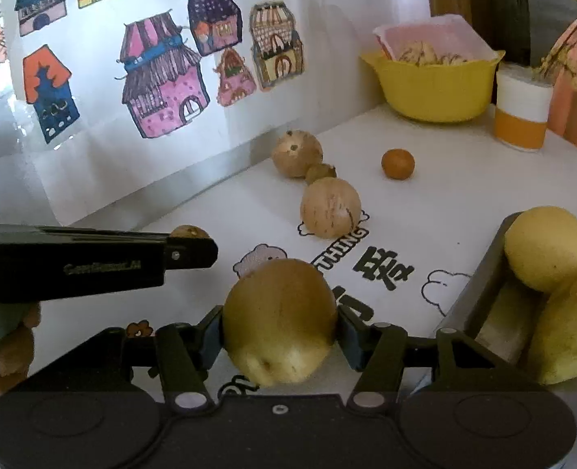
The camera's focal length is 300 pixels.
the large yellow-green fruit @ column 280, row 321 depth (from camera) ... 10.8 cm
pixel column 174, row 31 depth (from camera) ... 20.9 cm
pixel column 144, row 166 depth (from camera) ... 24.9 cm
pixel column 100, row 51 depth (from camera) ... 18.0 cm
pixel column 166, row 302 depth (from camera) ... 19.7 cm
